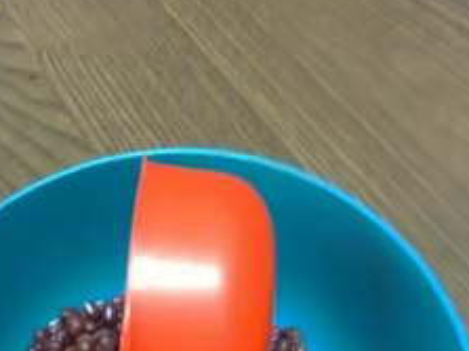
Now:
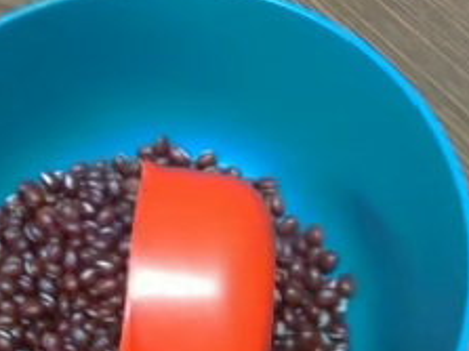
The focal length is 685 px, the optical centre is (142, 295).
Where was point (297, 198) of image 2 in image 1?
[320, 350]
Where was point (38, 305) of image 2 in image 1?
out of view
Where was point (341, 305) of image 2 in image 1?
out of view
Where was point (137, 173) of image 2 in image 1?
hidden
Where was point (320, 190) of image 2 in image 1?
[342, 346]
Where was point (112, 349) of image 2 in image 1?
out of view
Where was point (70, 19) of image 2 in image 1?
[129, 175]
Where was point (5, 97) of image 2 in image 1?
[61, 234]
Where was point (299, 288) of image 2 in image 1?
out of view
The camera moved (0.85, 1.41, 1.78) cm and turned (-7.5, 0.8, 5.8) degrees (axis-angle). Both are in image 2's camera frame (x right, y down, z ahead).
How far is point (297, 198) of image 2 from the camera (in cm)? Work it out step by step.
In image 1: (320, 350)
Lens distortion: small
Corrected for the turn = (320, 350) rotated by (7.5, -0.8, -5.8) degrees = (310, 243)
Parallax in y = 243 - 198 = 45 px
Pixels from centre = 243 - 295 = -52 px
Depth = (focal length * move down - pixels from centre * move ahead) / parallax = (685 * 1.41 - (-52) * 1.78) / 45 = (965.85 - (-92.56)) / 45 = 1058.41 / 45 = 23.5 cm
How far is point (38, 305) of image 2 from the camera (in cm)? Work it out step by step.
In image 1: out of view, so can't triangulate
Depth ~ 21.3 cm
